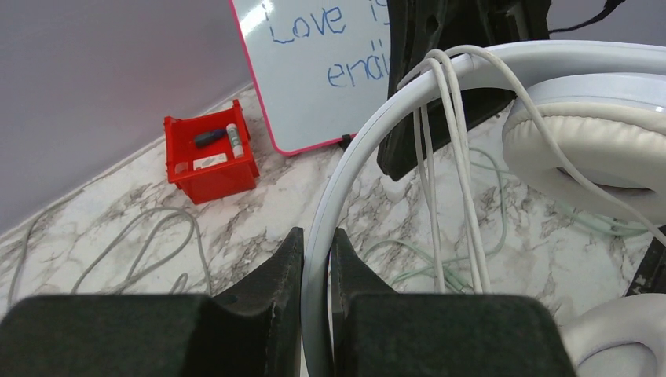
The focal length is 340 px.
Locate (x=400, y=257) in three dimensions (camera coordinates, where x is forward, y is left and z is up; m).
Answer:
(0.476, -0.091, -0.091)

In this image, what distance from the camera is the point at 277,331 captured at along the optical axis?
0.066m

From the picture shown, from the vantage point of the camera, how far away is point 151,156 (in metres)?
0.604

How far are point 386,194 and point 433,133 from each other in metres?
0.347

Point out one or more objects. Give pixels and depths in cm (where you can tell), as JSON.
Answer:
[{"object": "marble table", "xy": [259, 204], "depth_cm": 53.5}, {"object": "whiteboard", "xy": [314, 71], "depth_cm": 54.5}, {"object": "red bin", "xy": [216, 177], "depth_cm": 50.2}, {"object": "padded ear cup", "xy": [585, 149], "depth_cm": 11.9}, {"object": "white cable", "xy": [463, 165]}]

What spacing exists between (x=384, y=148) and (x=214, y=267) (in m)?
0.371

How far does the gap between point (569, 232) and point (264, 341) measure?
55.8cm

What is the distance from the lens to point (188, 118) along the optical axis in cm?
66.2

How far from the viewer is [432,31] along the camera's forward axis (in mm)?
168

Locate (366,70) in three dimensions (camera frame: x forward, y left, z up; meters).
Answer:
(0.561, -0.050, 0.202)

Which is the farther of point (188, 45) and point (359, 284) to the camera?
point (188, 45)

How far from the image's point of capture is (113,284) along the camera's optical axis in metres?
0.468

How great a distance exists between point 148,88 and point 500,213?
60.6cm

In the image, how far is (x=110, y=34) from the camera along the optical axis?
48.6cm

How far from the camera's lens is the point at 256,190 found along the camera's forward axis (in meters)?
0.551

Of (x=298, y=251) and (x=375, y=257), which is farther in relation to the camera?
(x=375, y=257)

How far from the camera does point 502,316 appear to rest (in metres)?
0.033

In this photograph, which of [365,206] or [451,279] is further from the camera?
[365,206]
